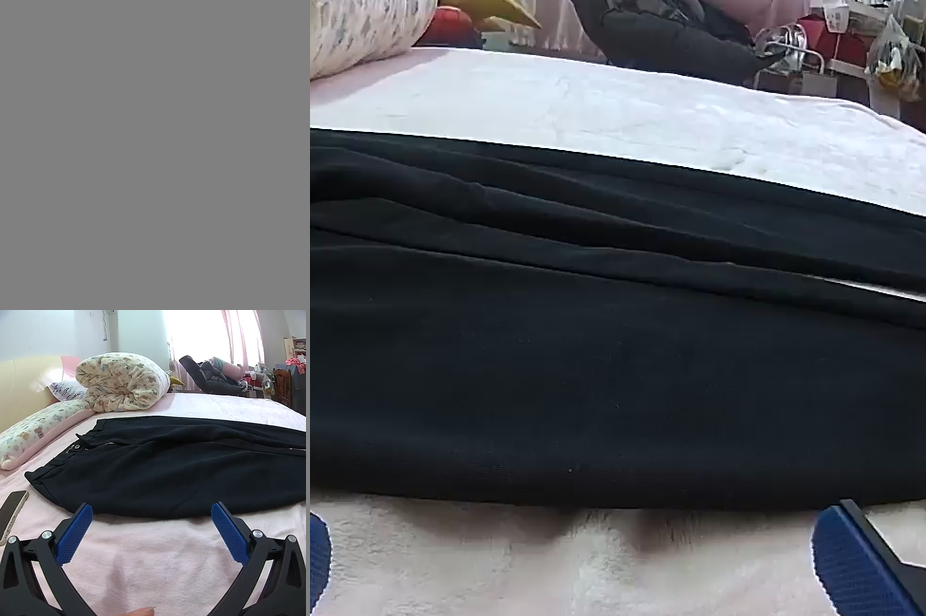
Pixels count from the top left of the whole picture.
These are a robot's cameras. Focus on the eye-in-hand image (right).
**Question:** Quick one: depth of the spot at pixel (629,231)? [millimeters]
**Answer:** 341 millimeters.

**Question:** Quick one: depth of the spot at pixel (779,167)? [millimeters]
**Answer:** 615 millimeters.

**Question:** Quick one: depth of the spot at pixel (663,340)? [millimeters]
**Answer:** 250 millimeters.

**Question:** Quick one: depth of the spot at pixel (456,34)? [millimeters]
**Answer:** 1665 millimeters.

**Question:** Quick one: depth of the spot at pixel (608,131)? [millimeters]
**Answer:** 645 millimeters.

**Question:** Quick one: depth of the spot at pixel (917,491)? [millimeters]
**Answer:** 178 millimeters.

